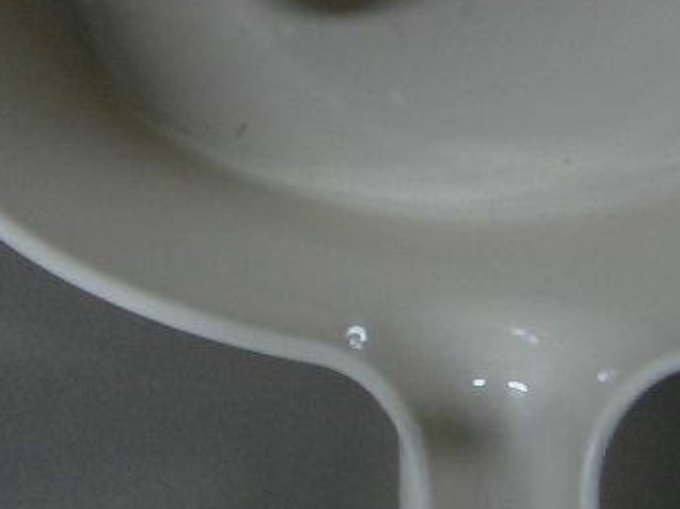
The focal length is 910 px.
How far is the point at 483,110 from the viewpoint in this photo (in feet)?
0.607

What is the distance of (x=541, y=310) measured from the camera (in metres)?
0.153

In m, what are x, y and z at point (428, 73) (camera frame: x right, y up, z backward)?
(0.018, 0.037, -0.184)

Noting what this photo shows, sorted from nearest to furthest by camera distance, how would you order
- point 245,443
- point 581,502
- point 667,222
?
point 581,502 < point 667,222 < point 245,443

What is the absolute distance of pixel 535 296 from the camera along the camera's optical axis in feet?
0.513

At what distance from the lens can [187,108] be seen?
18.9cm

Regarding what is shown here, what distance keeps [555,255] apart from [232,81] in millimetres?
75

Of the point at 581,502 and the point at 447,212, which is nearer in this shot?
the point at 581,502

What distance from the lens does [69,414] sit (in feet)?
0.727

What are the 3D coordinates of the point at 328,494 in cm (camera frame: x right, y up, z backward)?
(-0.3, -5.8, -22.5)

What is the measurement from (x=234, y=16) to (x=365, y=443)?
10.3 cm

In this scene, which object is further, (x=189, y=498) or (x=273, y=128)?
(x=189, y=498)

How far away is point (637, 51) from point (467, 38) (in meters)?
0.035

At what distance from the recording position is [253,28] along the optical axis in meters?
0.186

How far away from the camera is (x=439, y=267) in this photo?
167 mm

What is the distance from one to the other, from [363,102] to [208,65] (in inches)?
1.28

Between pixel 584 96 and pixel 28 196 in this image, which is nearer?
pixel 28 196

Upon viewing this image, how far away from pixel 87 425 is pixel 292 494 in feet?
0.167

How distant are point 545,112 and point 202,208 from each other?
0.235ft

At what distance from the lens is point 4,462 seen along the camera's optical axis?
226mm

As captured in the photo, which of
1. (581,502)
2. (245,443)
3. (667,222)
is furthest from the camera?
(245,443)

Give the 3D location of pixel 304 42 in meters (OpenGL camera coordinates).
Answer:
(-0.007, 0.043, -0.185)

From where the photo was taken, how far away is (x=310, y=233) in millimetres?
174
